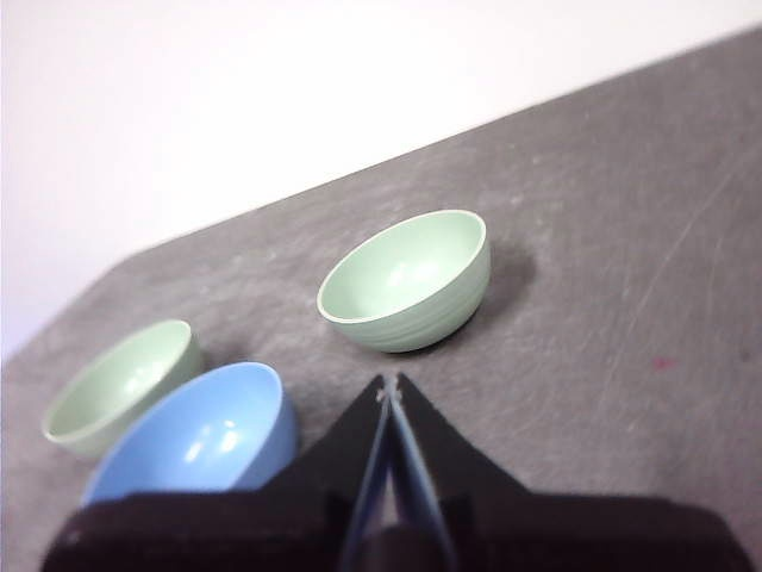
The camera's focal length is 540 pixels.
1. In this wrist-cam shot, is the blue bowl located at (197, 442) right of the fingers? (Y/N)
N
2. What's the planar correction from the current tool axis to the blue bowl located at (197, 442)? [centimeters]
Go 13.8 cm left and 17.3 cm down.
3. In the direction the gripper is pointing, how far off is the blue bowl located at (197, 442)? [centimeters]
About 20.3 cm, forward only.
